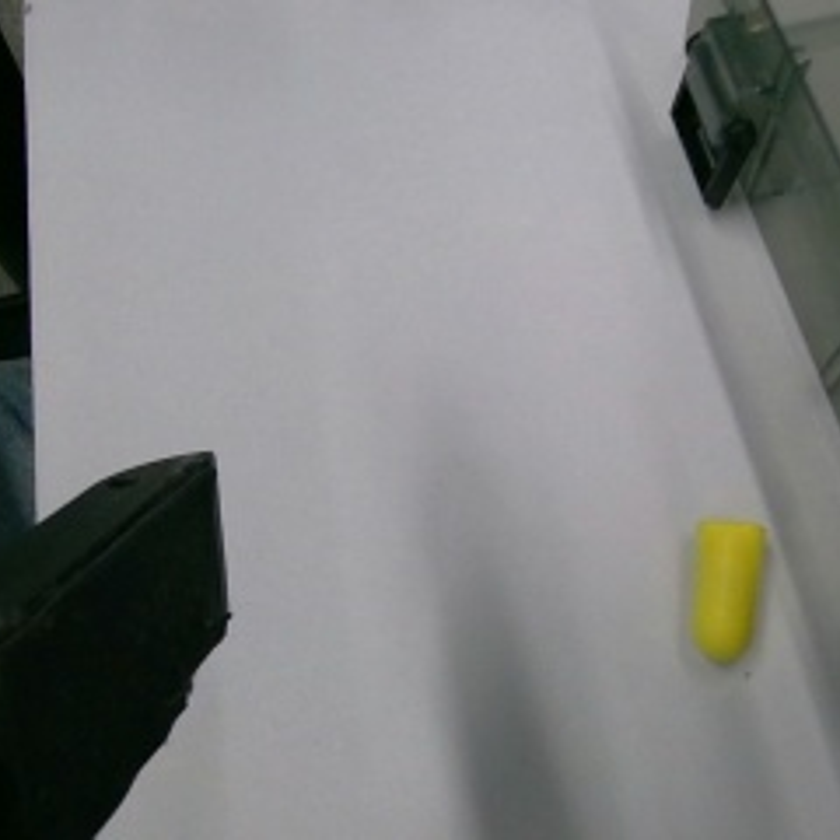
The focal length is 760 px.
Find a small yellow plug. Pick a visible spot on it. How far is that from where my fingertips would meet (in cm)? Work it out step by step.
Where the fingertips would meet: at (576, 464), depth ≈ 11.2 cm
Small yellow plug: at (729, 586), depth ≈ 13.6 cm
Ahead = object depth − fingertip depth = 13.6 − 11.2 = 2.4 cm
Right of the fingertips ≈ 2.9 cm
Down from the fingertips ≈ 2.3 cm
Total distance = √(ahead² + right² + down²) = √(2.4² + 2.9² + 2.3²) = 4.4 cm
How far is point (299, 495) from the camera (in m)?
0.16
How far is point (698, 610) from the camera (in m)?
0.14
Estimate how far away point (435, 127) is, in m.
0.19
